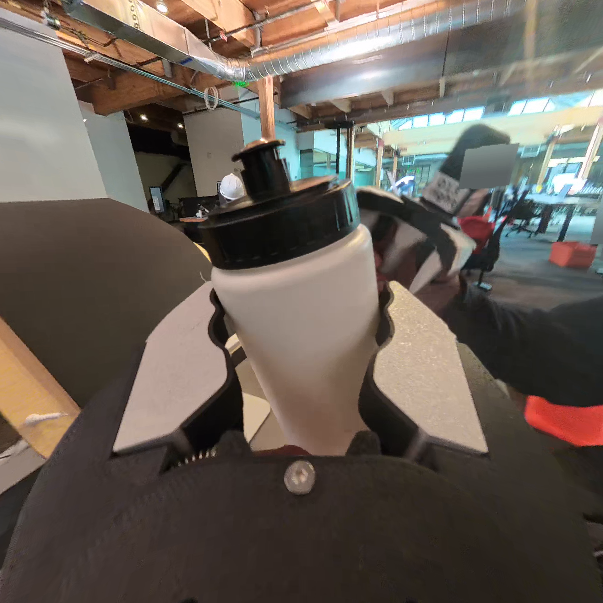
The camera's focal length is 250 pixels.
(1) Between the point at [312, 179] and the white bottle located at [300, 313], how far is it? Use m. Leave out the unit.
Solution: 0.053
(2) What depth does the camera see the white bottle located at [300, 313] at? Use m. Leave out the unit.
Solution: 0.093
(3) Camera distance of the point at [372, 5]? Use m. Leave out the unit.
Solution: 3.140
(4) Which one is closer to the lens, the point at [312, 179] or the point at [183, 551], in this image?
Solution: point at [183, 551]
